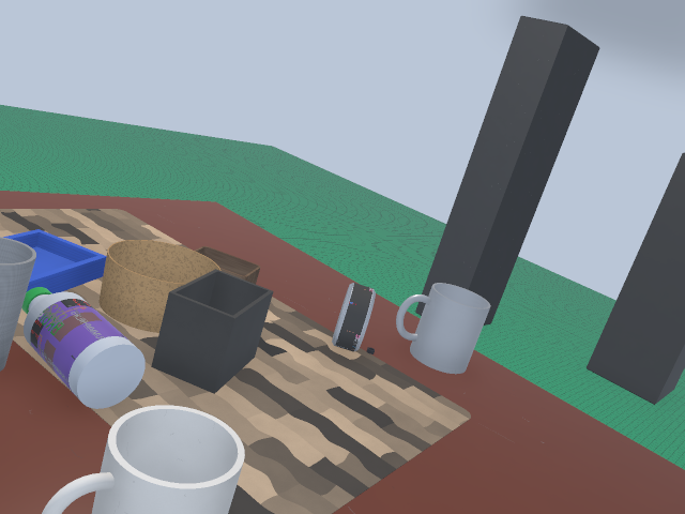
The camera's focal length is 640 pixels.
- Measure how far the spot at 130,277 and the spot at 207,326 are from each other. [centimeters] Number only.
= 13.5
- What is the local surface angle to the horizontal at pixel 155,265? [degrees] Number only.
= 88
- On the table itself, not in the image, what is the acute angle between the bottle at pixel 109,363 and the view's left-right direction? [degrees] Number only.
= 42
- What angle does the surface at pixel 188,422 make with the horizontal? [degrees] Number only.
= 90
